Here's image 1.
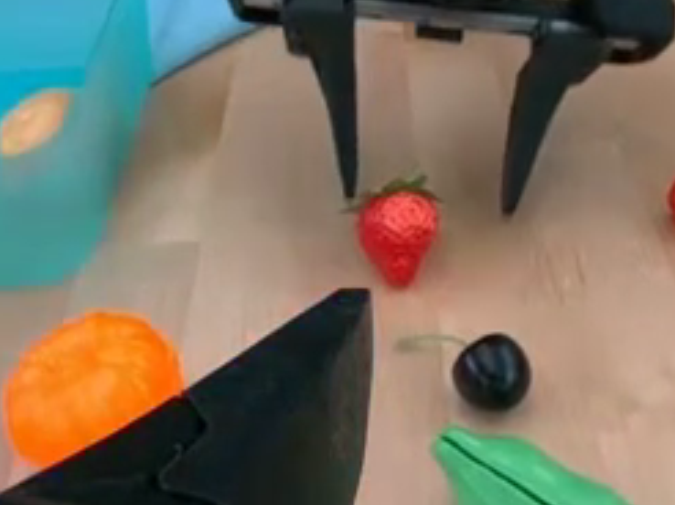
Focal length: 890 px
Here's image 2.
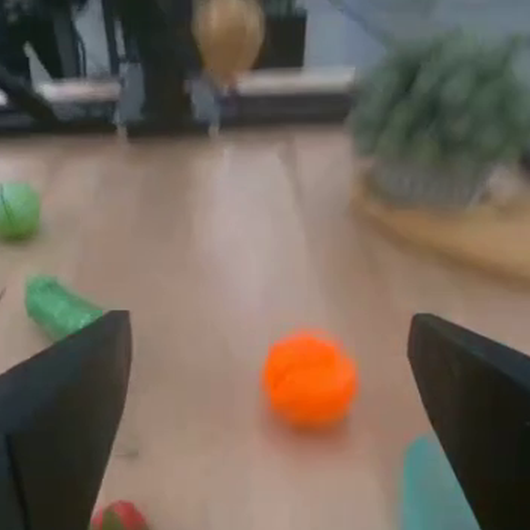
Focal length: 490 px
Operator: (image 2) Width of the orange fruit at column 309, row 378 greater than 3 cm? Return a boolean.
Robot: True
